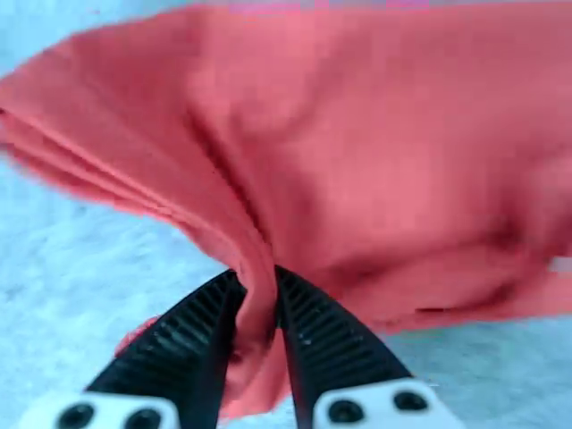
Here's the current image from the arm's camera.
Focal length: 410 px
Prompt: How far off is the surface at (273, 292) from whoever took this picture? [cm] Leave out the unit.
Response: 12.0

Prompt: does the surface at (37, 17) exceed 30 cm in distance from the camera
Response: nope

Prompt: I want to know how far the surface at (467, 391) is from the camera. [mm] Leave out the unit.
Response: 211

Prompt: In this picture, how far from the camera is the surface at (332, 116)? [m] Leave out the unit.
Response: 0.147

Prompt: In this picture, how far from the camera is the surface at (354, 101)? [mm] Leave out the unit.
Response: 145

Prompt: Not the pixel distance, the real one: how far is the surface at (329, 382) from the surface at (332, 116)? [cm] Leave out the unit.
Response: 9.5

